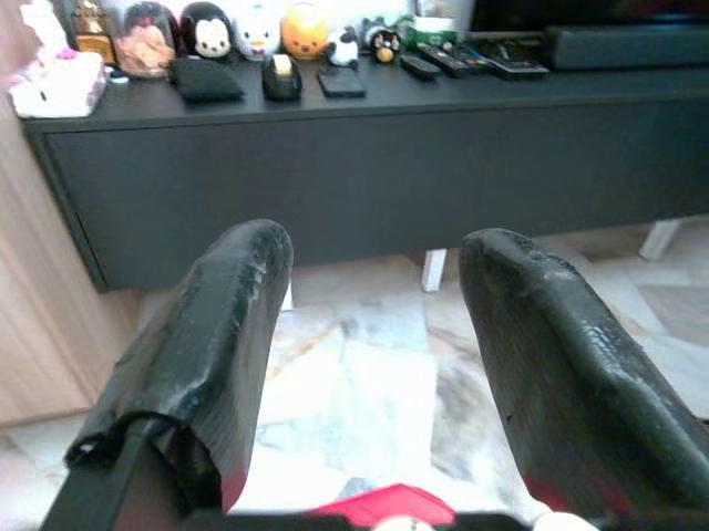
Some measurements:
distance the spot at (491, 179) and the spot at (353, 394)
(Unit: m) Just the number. 0.530
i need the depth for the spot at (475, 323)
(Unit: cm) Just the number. 9.4
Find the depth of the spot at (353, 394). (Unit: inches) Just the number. 37.0
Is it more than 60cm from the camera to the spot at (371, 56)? Yep
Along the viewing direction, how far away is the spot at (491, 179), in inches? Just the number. 35.3
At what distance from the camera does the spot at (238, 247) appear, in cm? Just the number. 7.6
